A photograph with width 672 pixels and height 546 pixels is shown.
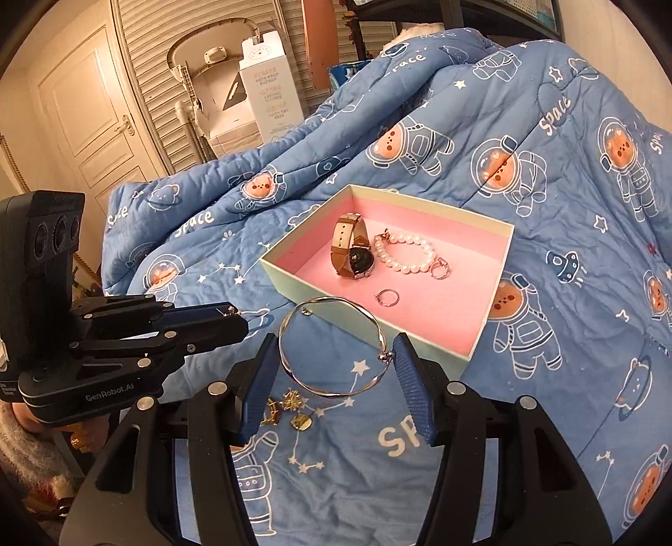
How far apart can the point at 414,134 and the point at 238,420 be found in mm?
323

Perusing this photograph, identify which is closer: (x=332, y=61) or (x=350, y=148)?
(x=350, y=148)

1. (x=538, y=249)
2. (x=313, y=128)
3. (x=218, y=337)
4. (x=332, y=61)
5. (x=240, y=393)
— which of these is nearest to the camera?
(x=240, y=393)

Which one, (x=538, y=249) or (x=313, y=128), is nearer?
(x=538, y=249)

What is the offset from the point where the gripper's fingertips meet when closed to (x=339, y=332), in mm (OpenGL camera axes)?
(3, -17, -93)

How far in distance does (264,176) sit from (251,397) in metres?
0.350

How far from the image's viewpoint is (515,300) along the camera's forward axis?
0.200m

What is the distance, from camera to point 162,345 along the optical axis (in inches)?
4.07

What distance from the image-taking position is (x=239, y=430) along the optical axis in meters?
0.061

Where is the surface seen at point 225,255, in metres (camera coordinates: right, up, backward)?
(-0.145, 0.021, -0.317)

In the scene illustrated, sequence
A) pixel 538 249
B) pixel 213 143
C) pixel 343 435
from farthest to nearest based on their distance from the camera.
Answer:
pixel 213 143 > pixel 538 249 > pixel 343 435

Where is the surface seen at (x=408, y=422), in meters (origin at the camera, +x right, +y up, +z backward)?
(0.051, -0.107, -0.155)

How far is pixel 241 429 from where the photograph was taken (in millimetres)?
62

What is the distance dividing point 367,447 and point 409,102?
0.428 meters

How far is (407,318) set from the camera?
21.8 cm

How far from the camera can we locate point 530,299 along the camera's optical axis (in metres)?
0.195

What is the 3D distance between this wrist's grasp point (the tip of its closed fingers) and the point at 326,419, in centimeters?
8.5

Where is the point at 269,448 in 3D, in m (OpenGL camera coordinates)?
(-0.049, -0.133, -0.156)

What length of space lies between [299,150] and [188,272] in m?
0.231

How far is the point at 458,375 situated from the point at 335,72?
23.67 inches

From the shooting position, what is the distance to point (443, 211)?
245mm

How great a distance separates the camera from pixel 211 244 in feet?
1.112

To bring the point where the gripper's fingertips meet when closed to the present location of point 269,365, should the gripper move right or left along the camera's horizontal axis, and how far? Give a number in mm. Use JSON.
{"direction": "left", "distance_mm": 29}

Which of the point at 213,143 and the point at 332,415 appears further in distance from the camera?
the point at 213,143

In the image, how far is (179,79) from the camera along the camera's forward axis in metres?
0.827

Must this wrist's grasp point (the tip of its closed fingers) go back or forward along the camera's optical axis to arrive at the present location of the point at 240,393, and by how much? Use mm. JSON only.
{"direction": "back", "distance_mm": 55}

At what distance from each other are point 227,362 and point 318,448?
116 mm
